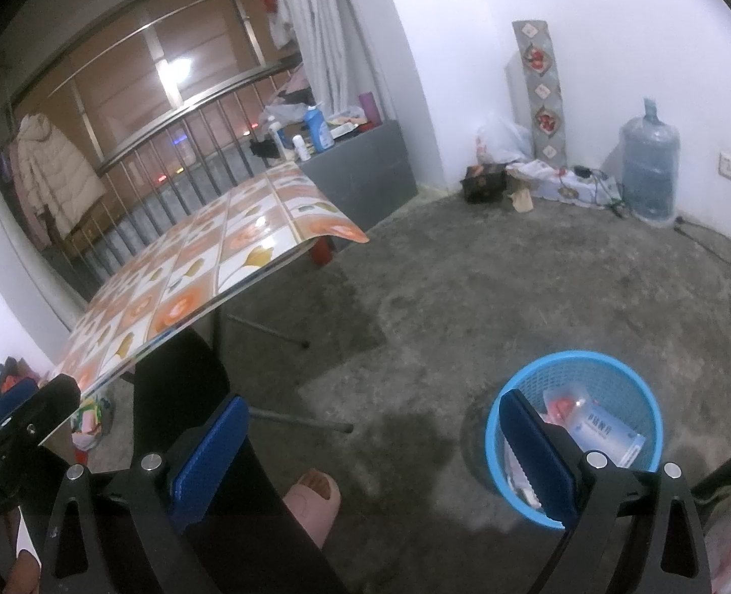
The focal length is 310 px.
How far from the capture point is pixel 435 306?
75.2 cm

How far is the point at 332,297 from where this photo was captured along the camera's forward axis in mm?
946

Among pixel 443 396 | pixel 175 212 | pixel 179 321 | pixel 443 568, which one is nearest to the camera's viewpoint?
pixel 179 321

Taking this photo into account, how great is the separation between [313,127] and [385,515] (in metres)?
1.15

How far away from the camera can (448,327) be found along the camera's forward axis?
0.68m

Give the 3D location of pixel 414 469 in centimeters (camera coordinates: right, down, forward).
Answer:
(8.0, 28.7, 45.6)

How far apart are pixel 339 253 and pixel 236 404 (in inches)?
43.44

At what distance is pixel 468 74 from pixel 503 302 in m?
1.09

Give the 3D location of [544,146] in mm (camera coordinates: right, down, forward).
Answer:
(748, -655, 1043)

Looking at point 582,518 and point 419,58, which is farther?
point 419,58

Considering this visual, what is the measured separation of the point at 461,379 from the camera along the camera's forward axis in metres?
0.56

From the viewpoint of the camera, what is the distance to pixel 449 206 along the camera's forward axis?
1192 millimetres

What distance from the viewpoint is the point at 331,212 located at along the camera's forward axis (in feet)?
0.98

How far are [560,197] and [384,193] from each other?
72.2 centimetres

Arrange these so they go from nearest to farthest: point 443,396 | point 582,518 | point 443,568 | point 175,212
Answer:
point 582,518
point 443,568
point 443,396
point 175,212

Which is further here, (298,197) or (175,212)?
(175,212)

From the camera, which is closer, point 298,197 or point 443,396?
point 298,197

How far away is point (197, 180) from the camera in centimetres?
219.9

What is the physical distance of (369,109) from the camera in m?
1.15

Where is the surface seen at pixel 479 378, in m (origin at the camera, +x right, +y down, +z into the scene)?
(0.217, 0.154, 0.548)

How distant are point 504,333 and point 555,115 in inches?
39.36

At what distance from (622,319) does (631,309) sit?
0.150ft

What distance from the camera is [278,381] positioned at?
2.418 feet
